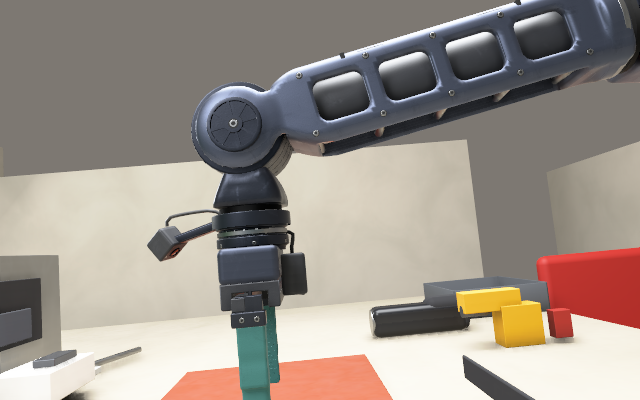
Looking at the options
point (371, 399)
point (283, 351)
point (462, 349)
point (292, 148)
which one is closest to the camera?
point (292, 148)

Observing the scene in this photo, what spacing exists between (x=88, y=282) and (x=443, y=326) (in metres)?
2.262

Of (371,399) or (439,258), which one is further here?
(439,258)

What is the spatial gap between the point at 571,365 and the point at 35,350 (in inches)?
42.55

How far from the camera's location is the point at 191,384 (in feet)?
3.154

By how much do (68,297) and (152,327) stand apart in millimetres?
1123

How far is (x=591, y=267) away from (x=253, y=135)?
1.631 m

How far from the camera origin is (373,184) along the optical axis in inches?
115.55

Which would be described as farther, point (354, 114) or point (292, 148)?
point (292, 148)

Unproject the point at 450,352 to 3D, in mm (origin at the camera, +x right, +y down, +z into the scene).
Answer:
(288, 337, 1069)

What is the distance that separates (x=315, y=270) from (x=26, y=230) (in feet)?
5.599

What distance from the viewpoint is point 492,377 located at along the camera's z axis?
17.63 inches

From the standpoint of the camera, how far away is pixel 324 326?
159.8 cm

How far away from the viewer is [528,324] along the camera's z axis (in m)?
1.068

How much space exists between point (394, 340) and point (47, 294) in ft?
2.770

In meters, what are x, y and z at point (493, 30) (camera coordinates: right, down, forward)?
(0.144, -0.141, 0.402)

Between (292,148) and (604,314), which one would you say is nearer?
(292,148)

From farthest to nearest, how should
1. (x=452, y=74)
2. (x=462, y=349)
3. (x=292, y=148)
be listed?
1. (x=462, y=349)
2. (x=292, y=148)
3. (x=452, y=74)

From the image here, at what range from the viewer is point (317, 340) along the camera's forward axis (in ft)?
4.455

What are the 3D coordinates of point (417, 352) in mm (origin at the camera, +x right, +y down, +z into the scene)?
(221, 346, 1098)

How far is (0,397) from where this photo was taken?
83.2cm

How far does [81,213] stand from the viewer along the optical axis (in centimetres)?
285.2

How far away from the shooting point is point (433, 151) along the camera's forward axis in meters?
2.971
